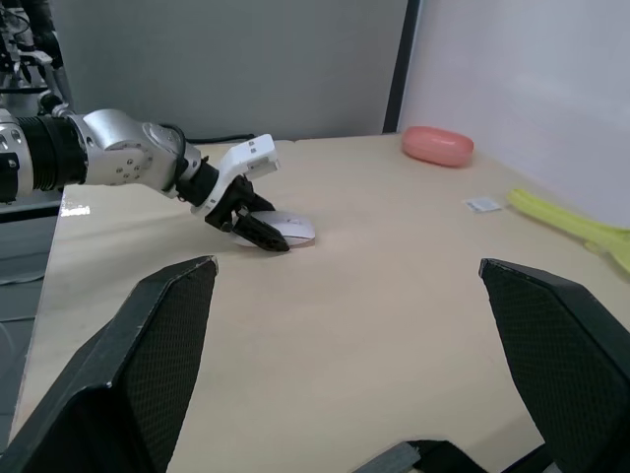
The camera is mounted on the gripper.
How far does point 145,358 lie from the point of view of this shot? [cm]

I'd say 6.3 centimeters.

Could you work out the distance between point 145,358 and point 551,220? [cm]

roughly 65.7 centimeters

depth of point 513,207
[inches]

That's 24.8 inches.

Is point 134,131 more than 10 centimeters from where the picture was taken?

Yes

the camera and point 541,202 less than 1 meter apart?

Yes

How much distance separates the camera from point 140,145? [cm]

Roughly 35.1 centimeters from the viewpoint.

